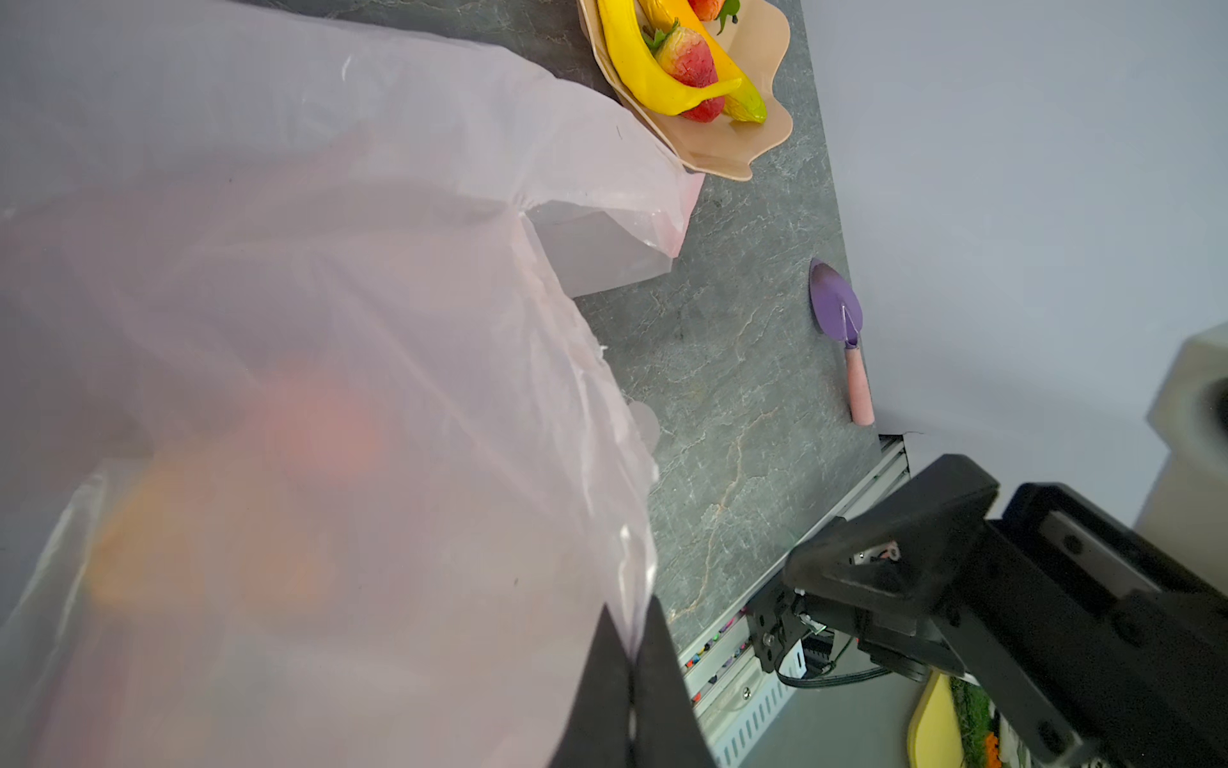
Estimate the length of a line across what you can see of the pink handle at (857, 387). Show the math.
Actual size: about 9.8 cm
Edges: (851, 348), (864, 425)
Size in pixels = sqrt((864 - 851)^2 + (425 - 348)^2) = 78 px
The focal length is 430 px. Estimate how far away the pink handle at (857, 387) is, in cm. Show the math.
Depth = focal length * actual size / size in pixels = 430 * 9.8 / 78 = 54.0 cm
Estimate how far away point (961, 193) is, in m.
0.530
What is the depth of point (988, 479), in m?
0.148
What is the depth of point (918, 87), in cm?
53.1
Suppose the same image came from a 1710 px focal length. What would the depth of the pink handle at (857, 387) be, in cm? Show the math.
Depth = focal length * actual size / size in pixels = 1710 * 9.8 / 78 = 214.8 cm
